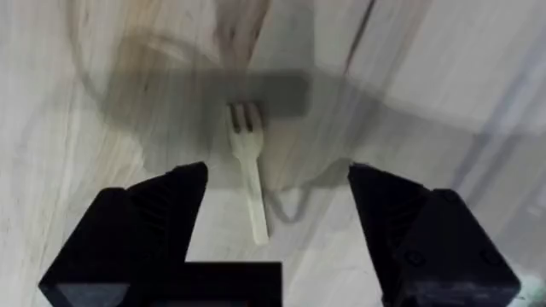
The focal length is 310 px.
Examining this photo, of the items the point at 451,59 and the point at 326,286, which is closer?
the point at 451,59

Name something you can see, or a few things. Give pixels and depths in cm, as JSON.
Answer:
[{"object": "wooden fork", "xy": [247, 162], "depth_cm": 21.7}]

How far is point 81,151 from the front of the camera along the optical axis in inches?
8.43

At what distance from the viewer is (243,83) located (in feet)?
0.658

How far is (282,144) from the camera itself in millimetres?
218

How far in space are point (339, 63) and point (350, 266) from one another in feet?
0.552

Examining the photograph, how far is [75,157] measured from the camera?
21.5 cm

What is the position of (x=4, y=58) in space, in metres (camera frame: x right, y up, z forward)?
(-0.165, 0.055, 0.189)

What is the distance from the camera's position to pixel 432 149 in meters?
0.224

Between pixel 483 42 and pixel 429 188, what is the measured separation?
0.106 m

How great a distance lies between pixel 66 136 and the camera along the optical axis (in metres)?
0.209

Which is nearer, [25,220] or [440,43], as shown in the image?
[440,43]

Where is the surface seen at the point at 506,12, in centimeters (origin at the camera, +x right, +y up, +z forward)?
(14.0, 8.4, 19.0)

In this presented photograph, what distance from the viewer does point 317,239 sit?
25.1 cm

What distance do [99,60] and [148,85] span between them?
0.031 m

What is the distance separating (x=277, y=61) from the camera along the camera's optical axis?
0.196m

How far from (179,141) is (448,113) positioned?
0.185m
